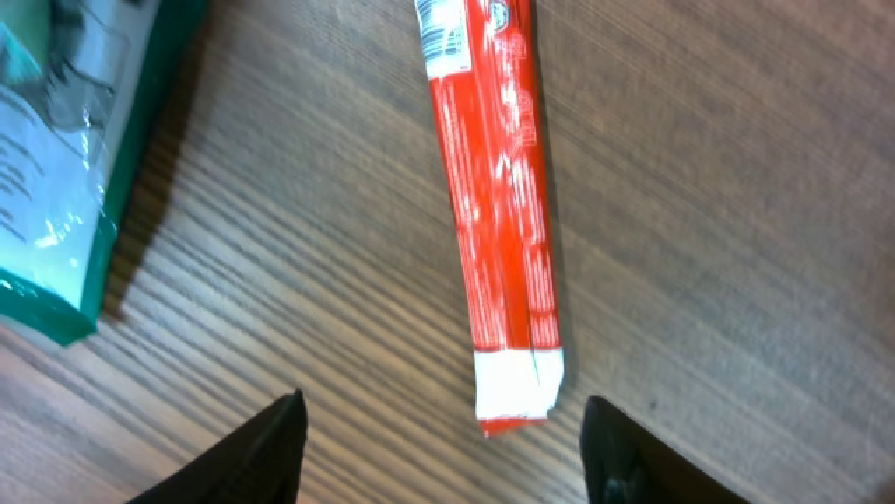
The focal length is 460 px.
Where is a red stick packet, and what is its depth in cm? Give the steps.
Pixel: (477, 34)
Edges: (454, 217), (545, 203)
Apparent size = √((545 − 454)² + (217 − 203)²) = 92 px
True size ≈ 2.7 cm
Distance = focal length × true size ÷ apparent size = 460 × 2.7 ÷ 92 = 13.5 cm
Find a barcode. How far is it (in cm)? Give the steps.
Pixel: (452, 23)
Edges: (422, 40), (466, 35)
Apparent size = √((466 − 422)² + (40 − 35)²) = 44 px
True size ≈ 1.3 cm
Distance = focal length × true size ÷ apparent size = 460 × 1.3 ÷ 44 = 13.6 cm
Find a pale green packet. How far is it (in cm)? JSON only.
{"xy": [86, 79], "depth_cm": 13.0}
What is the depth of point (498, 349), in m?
0.136
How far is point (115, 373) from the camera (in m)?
0.176
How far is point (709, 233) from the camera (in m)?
0.135
